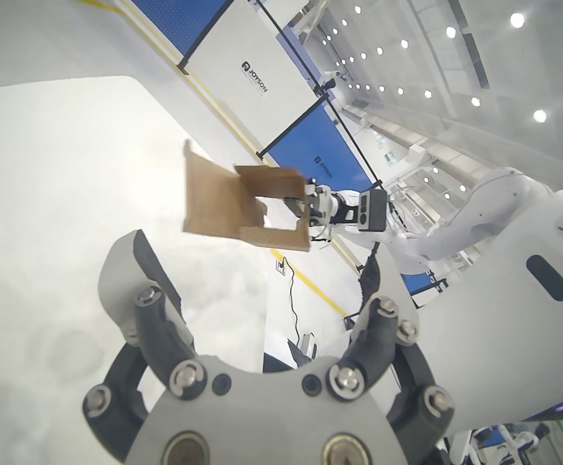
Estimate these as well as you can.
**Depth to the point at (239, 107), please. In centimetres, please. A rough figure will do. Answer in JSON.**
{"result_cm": 268}

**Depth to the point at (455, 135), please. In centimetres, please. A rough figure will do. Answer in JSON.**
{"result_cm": 485}

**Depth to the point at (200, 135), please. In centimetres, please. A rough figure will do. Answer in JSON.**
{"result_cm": 207}

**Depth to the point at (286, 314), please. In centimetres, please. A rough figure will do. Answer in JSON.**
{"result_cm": 159}

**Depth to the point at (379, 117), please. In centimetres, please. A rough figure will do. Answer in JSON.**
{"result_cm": 585}

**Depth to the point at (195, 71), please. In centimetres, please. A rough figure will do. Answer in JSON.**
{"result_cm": 248}

